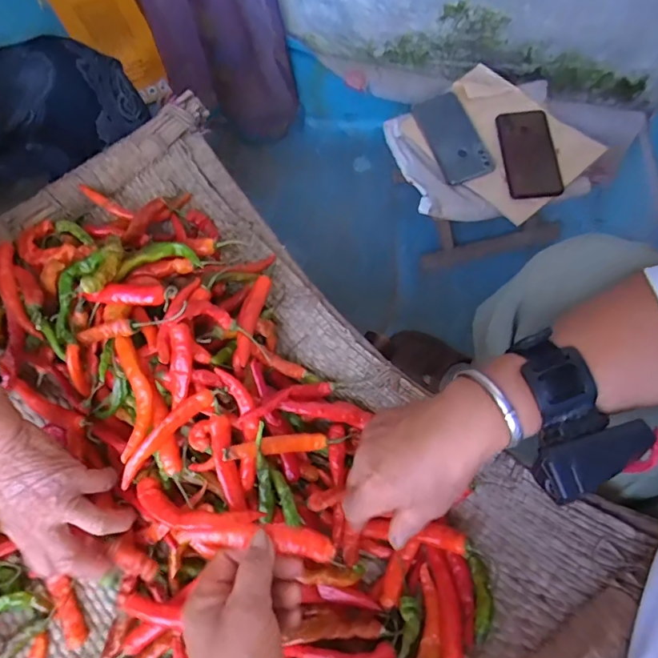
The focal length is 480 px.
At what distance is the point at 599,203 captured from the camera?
0.943 m

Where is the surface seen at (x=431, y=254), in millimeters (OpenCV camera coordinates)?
(184, -132, 858)

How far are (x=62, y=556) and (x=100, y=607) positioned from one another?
8.1 centimetres

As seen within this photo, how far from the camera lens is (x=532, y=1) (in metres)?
0.794

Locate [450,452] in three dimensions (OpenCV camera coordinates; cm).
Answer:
(7.5, 7.6, 29.3)

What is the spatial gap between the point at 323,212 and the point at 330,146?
136 mm

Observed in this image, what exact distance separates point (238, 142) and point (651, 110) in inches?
32.55

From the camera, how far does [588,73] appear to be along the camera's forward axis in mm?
908

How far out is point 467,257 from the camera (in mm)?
871

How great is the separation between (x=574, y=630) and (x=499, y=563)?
6.8 cm

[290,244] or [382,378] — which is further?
[290,244]

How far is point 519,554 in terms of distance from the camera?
1.220ft

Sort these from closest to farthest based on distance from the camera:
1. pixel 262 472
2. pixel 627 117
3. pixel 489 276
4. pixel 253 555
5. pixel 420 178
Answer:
pixel 253 555 → pixel 262 472 → pixel 420 178 → pixel 489 276 → pixel 627 117

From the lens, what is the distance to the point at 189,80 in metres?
0.841

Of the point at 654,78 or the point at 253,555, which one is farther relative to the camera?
the point at 654,78

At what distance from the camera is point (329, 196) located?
989mm

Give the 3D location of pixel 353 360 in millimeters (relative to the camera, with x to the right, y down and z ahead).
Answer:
(23, 30, 455)

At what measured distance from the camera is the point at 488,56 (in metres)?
0.885

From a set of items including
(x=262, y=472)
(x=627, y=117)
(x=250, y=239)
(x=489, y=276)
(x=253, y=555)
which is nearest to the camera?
(x=253, y=555)

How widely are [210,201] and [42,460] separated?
12.11 inches

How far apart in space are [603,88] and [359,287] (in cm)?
61.4

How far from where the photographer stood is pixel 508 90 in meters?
0.799

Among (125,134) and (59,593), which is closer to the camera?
(59,593)
